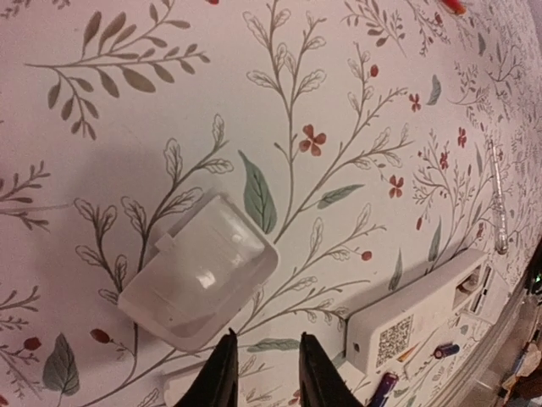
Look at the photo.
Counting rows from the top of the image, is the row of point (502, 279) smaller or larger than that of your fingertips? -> The row number is smaller for point (502, 279).
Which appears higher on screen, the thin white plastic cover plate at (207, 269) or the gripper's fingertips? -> In the image, the thin white plastic cover plate at (207, 269) appears higher than the gripper's fingertips.
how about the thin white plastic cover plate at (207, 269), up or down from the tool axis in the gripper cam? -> Shift up.
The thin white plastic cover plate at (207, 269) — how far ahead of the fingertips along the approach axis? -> It's 2.3cm.
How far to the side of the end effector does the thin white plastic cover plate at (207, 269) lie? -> That's 2.4cm left.
